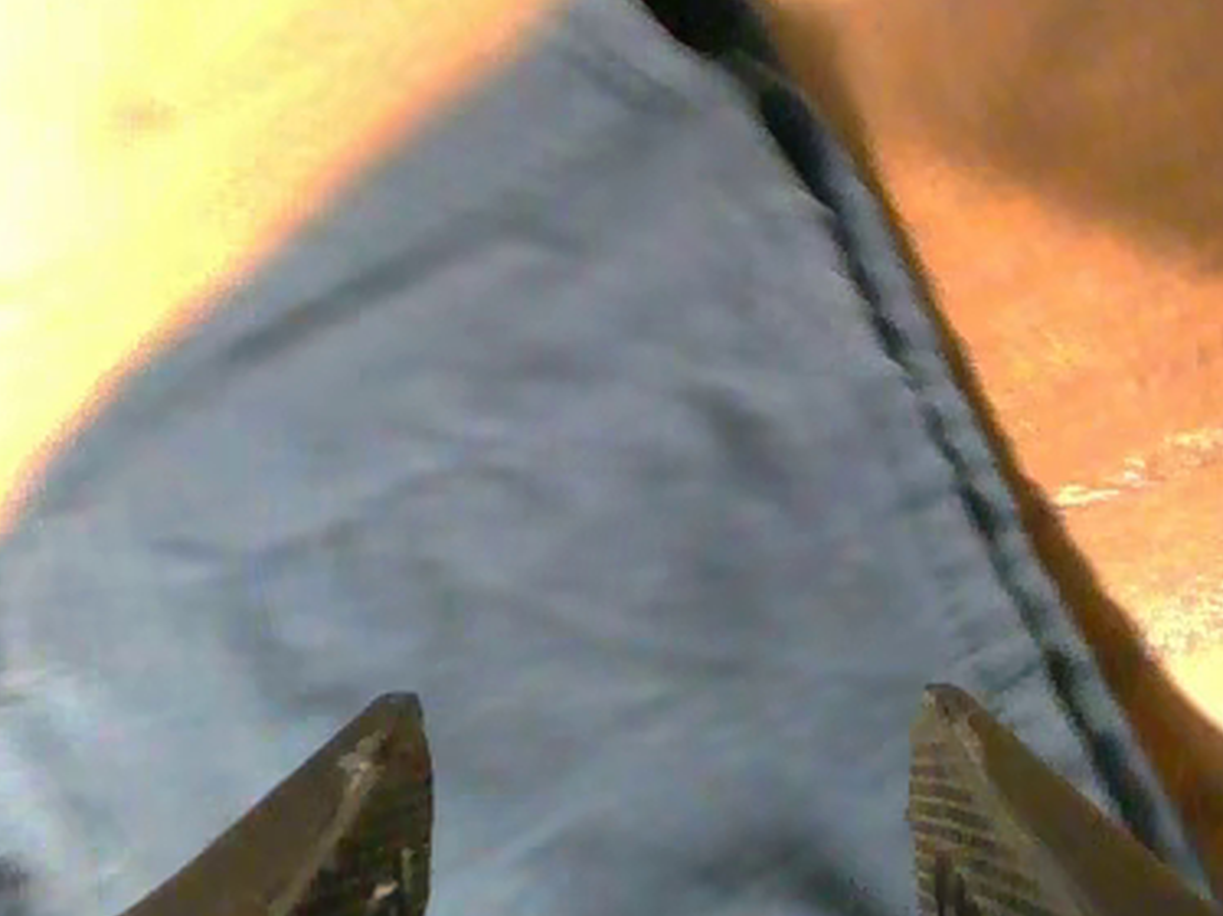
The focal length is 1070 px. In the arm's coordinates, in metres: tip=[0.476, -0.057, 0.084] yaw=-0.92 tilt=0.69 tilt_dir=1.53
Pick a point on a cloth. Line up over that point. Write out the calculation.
Cloth: pixel (547, 469)
Going straight down, the gripper lands at: (973, 596)
Offset right in the image ≈ -0.088 m
Offset up in the image ≈ 0.016 m
Image right, in the arm's axes = (cos(yaw), sin(yaw)) = (cos(-0.92), sin(-0.92)) = (0.606, -0.796)
Image up, in the arm's axes = (-sin(yaw), cos(yaw)) = (0.796, 0.606)
Move = offset right × image right + offset up × image up = -0.088 × (0.606, -0.796) + 0.016 × (0.796, 0.606) = (-0.041, 0.080) m
New position = tip + move = (0.476, -0.057) + (-0.041, 0.080) = (0.435, 0.023) m
Distance to move = √((-0.041)² + 0.080²) = 0.090 m
Lined up already (within 0.02 m)? 0.090 ≥ 0.02, so no
